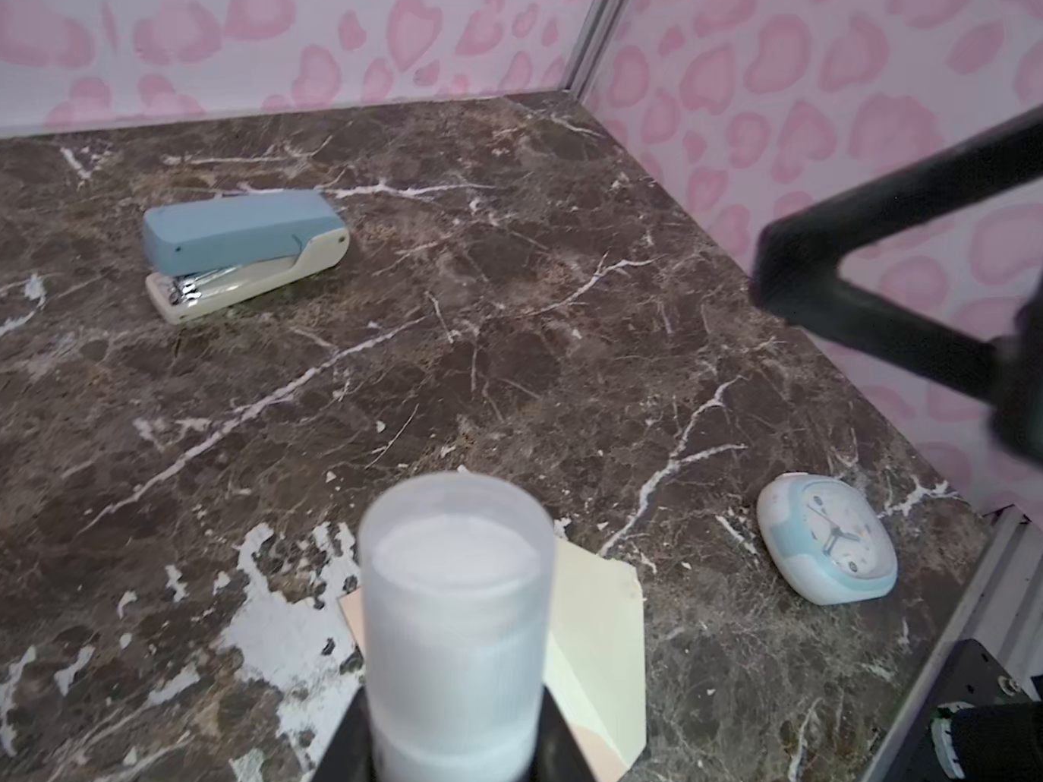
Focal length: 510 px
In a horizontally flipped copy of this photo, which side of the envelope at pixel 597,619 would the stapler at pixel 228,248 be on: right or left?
right
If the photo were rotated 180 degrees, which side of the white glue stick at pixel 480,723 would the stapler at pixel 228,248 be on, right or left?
right
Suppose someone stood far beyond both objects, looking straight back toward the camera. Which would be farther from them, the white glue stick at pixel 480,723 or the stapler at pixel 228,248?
the white glue stick
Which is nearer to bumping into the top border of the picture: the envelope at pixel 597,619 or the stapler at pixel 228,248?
the stapler
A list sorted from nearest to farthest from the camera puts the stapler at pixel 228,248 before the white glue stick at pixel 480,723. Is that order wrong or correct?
wrong
